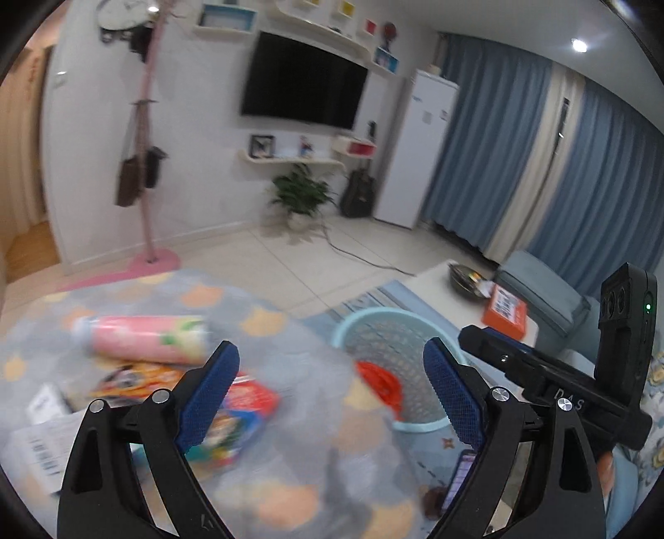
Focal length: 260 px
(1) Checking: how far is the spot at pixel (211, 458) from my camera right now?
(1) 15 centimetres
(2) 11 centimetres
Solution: (1)
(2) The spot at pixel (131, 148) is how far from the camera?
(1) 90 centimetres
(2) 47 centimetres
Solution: (1)
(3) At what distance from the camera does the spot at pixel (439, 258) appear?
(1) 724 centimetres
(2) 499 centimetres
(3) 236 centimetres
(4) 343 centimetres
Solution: (3)
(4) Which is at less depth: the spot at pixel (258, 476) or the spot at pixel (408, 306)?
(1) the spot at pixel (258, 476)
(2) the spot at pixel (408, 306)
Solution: (1)
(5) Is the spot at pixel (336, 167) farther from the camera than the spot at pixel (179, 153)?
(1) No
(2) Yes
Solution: (2)
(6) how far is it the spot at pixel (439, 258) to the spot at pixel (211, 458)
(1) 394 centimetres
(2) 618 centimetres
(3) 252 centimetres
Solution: (3)
